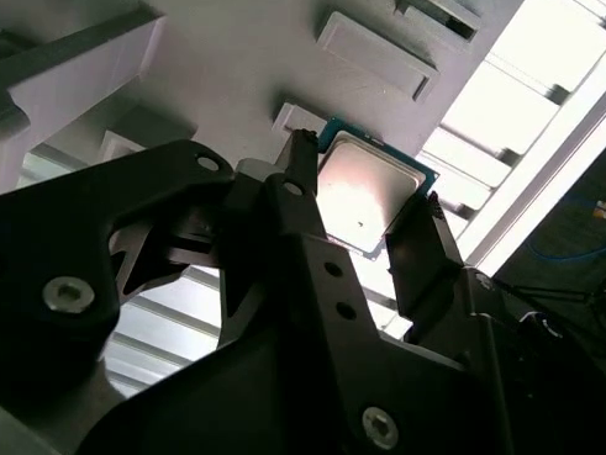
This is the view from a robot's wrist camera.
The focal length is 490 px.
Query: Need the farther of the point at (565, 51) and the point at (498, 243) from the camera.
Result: The point at (498, 243).
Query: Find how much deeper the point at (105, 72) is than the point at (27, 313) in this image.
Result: Approx. 129 mm.
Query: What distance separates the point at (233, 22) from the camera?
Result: Approx. 229 mm.
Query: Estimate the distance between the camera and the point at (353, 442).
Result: Approx. 59 mm.
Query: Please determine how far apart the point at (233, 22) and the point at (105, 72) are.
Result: Approx. 68 mm.
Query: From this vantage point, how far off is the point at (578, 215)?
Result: Approx. 1231 mm.
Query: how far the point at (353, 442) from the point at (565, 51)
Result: Approx. 240 mm.
